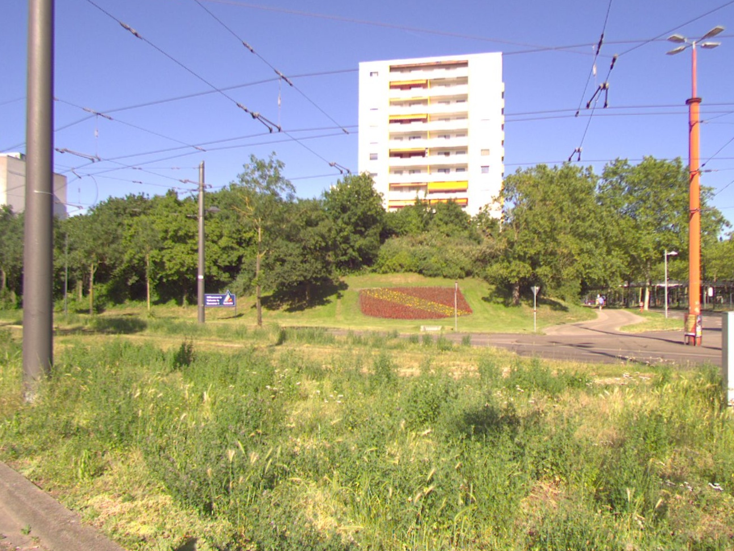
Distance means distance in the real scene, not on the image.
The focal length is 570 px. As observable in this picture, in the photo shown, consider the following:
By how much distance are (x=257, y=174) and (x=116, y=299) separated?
49.2 metres

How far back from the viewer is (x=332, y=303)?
48590 mm

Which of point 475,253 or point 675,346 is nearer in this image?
point 675,346

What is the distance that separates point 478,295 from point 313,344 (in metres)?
32.6

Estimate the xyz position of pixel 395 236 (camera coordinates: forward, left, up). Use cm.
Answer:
(5879, -297, 395)

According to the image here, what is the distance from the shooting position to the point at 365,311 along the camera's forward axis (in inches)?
1771

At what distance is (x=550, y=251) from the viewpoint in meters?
44.7

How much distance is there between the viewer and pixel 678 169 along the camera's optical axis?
67.5m

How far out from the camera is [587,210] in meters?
71.0

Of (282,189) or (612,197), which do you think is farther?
(612,197)

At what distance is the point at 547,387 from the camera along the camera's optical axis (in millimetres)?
8519

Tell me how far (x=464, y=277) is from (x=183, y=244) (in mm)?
27613

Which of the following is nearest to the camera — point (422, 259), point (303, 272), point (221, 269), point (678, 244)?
point (303, 272)

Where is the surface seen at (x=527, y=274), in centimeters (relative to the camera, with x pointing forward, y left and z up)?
(4344, -1244, 2)

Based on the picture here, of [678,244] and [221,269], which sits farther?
[678,244]

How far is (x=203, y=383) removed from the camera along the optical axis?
772cm

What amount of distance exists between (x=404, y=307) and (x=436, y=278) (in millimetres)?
8761

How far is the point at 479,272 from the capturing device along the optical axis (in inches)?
2104

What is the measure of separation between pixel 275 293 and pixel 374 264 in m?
9.60

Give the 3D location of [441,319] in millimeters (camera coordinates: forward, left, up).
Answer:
(42266, -5628, -3250)

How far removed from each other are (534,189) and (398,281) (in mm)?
14807

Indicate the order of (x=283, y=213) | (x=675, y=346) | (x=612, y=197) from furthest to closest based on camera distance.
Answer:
(x=612, y=197) > (x=283, y=213) > (x=675, y=346)

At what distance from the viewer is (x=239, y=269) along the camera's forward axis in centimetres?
5684
